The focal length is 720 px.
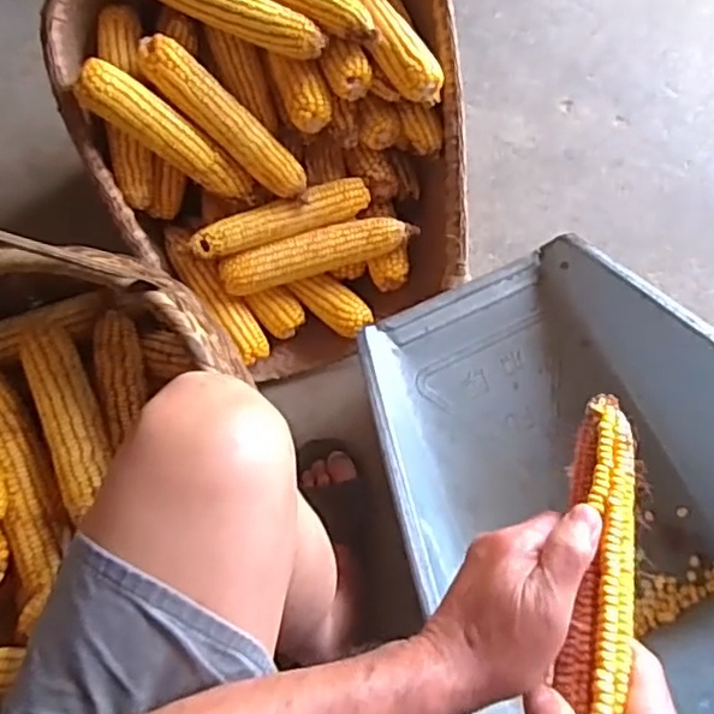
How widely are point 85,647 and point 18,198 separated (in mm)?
811

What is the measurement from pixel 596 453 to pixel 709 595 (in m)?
0.49

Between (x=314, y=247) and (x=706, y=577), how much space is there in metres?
0.57

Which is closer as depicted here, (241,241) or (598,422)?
(598,422)

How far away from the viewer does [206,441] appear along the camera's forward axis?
393 millimetres

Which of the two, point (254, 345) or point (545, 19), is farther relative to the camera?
point (545, 19)

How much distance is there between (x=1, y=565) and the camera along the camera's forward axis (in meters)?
0.67

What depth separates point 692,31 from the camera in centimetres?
105.4

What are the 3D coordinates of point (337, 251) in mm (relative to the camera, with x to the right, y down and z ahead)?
(-22, -124, 824)

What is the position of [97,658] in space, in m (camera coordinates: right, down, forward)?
(-0.124, 0.142, 0.369)

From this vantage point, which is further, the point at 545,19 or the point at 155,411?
the point at 545,19

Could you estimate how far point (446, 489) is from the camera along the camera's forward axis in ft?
2.62

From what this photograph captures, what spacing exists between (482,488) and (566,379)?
0.534ft

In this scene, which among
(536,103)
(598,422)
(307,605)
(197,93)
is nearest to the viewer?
(598,422)

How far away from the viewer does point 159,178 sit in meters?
0.82

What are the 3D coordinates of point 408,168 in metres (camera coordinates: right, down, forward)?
(0.066, -0.243, 0.900)

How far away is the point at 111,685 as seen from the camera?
0.37 m

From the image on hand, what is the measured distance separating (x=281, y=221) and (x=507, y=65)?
476mm

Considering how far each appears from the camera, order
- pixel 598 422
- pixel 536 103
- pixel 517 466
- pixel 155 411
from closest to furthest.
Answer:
pixel 155 411 → pixel 598 422 → pixel 517 466 → pixel 536 103

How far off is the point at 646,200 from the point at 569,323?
262mm

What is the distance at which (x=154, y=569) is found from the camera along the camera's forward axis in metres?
0.38

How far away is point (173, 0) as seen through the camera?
75.7cm

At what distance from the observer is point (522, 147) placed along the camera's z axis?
3.265 feet
